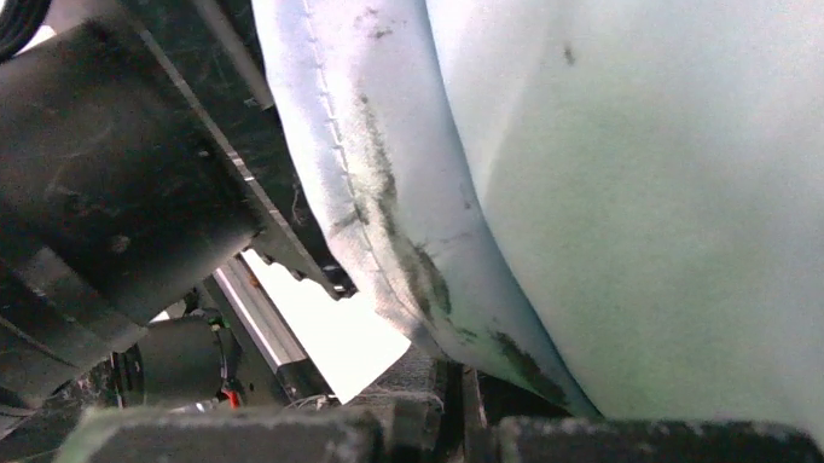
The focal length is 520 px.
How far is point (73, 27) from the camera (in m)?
0.10
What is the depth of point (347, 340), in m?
0.30
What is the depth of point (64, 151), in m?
0.09
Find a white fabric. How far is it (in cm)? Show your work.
Position in the image: (344, 34)
Edge pixels: (323, 230), (468, 172)
Size in pixels = √((468 − 323)² + (230 − 172)²) = 156 px
Physical size ≈ 2.7 cm
Distance from the camera = focal length × physical size / size in pixels = 520 × 2.7 / 156 = 9.0 cm
